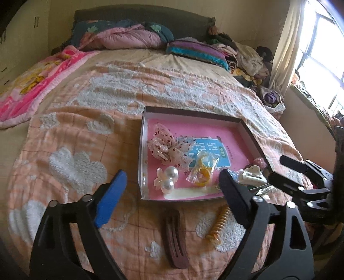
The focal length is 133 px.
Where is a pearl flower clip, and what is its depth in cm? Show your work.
Position in the image: (166, 180)
Endpoints: (163, 193), (169, 166)
Apparent span = sqrt((169 - 163)**2 + (193 - 166)**2) = 28 px
Actual span ~ 4.4 cm
Depth = focal length * actual span / apparent span = 133 * 4.4 / 28 = 20.9 cm
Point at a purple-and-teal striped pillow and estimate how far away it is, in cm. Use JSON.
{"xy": [197, 50], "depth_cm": 96.7}
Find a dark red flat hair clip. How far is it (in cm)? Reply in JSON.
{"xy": [175, 236], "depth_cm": 16.4}
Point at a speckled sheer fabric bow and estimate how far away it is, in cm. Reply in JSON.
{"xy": [167, 146], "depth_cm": 25.2}
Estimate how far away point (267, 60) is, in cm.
134.2
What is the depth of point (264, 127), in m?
0.46
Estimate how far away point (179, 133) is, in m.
0.32
